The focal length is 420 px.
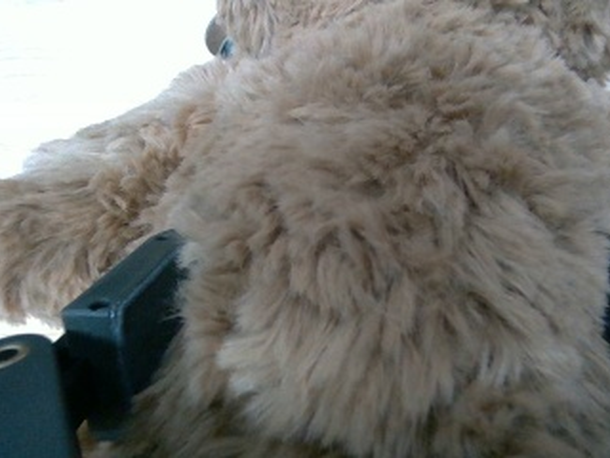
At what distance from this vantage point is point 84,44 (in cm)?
26.5

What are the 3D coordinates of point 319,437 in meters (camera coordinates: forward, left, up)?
(0.062, -0.002, -0.031)

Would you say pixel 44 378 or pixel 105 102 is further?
pixel 105 102

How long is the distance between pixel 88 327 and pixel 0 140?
0.240 metres

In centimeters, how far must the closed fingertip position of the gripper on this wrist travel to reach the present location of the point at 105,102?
19.8

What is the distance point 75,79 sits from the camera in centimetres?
25.4

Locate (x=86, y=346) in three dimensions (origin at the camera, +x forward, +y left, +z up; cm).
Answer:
(6.9, 3.5, -1.9)

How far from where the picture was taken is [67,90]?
0.828ft

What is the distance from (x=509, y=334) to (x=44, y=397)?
6.7 centimetres

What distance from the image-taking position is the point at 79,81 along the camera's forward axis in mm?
253

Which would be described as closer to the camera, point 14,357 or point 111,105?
point 14,357

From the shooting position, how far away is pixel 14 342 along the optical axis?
0.068m

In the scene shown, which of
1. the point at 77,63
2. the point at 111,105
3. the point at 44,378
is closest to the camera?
the point at 44,378

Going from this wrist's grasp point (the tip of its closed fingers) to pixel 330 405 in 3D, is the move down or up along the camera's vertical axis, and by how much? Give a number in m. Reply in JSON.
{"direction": "down", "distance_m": 0.018}

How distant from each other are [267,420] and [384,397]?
0.060 ft

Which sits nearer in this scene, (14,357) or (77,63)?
(14,357)

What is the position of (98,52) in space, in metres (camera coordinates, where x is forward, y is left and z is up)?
(0.258, 0.124, 0.106)

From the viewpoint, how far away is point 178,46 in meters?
0.240

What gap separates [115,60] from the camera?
251 millimetres

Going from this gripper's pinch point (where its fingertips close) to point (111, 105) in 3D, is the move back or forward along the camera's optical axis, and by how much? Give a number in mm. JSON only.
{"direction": "forward", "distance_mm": 125}

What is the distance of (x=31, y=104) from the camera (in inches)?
10.10

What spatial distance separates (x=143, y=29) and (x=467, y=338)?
0.265m

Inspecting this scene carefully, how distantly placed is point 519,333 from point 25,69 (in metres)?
0.317

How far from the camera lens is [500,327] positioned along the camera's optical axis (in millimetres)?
63

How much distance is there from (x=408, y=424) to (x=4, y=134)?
0.924 ft

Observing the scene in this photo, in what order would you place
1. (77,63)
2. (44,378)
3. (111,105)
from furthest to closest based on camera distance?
(77,63)
(111,105)
(44,378)

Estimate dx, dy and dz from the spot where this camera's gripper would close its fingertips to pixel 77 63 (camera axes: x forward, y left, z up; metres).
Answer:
(0.149, 0.155, 0.108)
